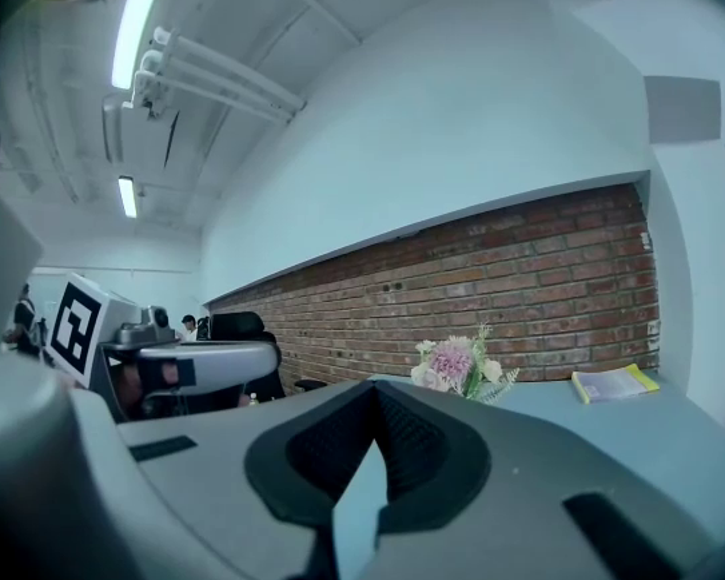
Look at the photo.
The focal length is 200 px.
Of point (299, 416) and point (286, 342), nearest the camera position is point (299, 416).
The depth at point (390, 166) is 79.6 centimetres.
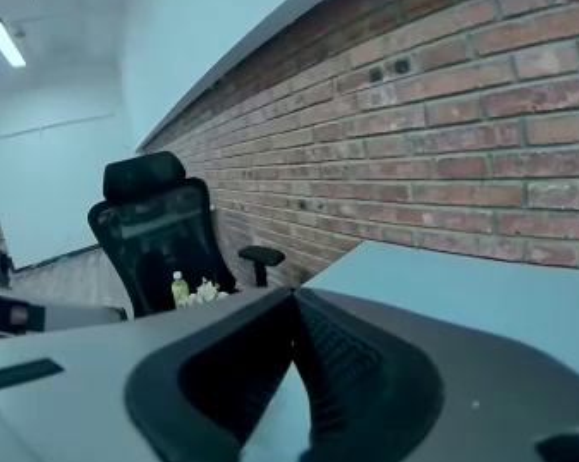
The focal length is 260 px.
Of point (117, 119) and point (511, 0), nearest the camera position is point (511, 0).
The depth at point (507, 114) is 34.3 centimetres.
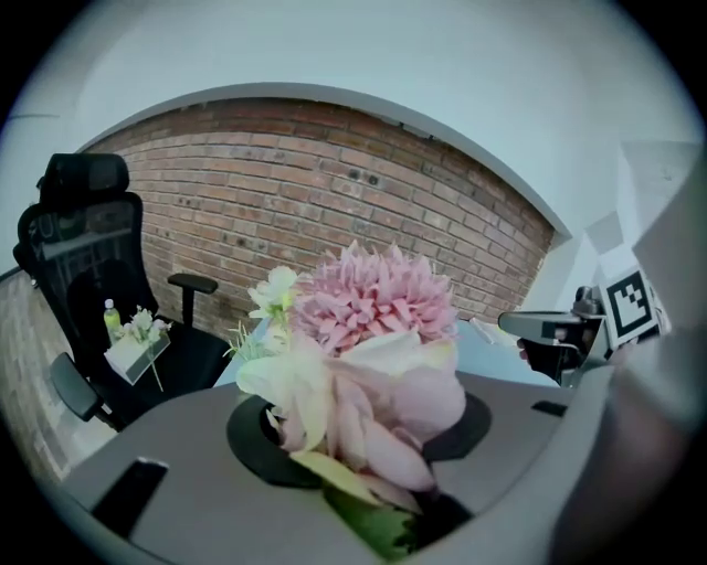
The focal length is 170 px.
The depth at point (491, 223) is 59.2 centimetres.
